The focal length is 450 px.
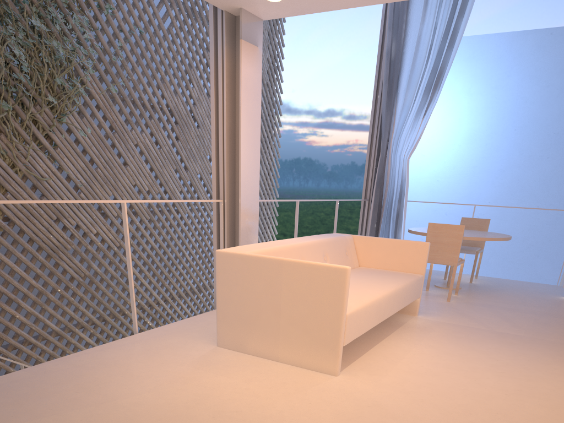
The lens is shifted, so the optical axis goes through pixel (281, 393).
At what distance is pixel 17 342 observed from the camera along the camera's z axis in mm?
3048

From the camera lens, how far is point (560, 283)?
365 centimetres

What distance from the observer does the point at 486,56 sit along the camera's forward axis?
7761 mm

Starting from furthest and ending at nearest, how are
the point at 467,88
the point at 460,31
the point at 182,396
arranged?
the point at 467,88 → the point at 460,31 → the point at 182,396

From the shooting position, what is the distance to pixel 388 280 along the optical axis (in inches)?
75.5

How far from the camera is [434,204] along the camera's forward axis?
352 inches

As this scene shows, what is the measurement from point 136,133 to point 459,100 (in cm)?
720

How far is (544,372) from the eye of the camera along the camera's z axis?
5.27 feet

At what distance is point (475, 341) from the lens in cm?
190

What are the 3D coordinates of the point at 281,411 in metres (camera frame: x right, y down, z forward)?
(0.00, 0.05, 1.24)

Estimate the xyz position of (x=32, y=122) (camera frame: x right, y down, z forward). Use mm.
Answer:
(-1505, -1638, 2737)

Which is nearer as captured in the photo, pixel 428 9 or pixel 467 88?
pixel 428 9

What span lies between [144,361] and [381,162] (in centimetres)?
265

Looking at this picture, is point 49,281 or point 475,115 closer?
point 49,281

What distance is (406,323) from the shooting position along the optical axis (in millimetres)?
2118

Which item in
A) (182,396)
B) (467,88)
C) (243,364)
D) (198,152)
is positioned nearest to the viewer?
(182,396)

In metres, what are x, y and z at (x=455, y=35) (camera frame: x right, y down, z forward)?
(1.12, -2.30, 2.91)

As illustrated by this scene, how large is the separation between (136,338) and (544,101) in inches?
353

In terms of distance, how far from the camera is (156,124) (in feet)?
11.8

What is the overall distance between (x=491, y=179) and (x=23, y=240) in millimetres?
8325

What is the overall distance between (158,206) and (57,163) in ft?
4.11

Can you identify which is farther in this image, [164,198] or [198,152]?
[198,152]

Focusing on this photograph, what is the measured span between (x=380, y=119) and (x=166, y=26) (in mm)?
3244
